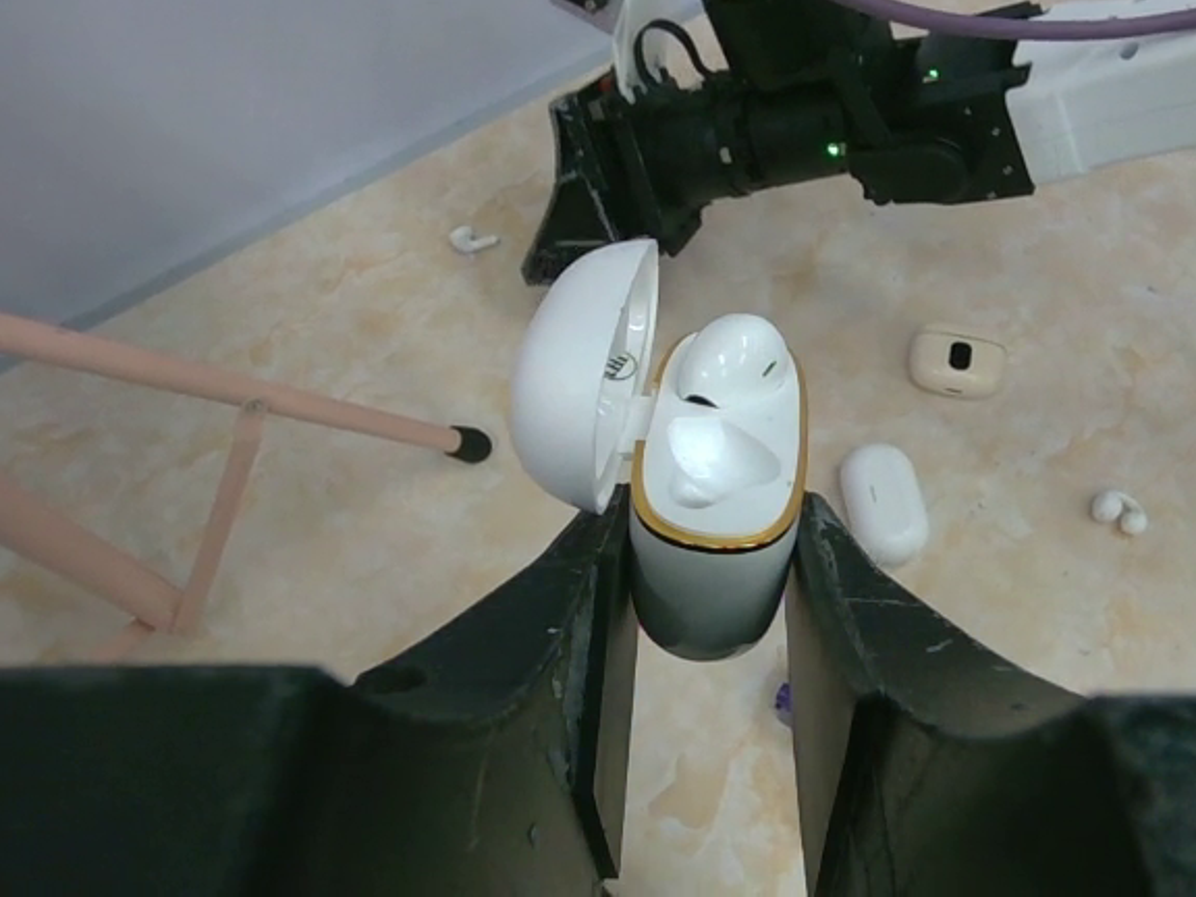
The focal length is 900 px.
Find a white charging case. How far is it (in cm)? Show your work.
Position in the image: (605, 430)
Endpoints: (559, 279), (783, 580)
Size in the image = √((783 − 559)² + (580 − 279)²) = 375 px
Real size ≈ 5.0 cm
Distance from the camera = focal length × real size ÷ size in the image = 900 × 5.0 ÷ 375 = 12.0 cm
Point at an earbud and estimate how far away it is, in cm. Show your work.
Position in the image: (734, 372)
Endpoints: (682, 361), (790, 361)
Size in the image = 790 − 682 = 108 px
Real size ≈ 1.5 cm
Distance from the camera = focal length × real size ÷ size in the image = 900 × 1.5 ÷ 108 = 12.5 cm
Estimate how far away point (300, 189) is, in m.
0.641
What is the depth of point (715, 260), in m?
0.583
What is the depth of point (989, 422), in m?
0.512
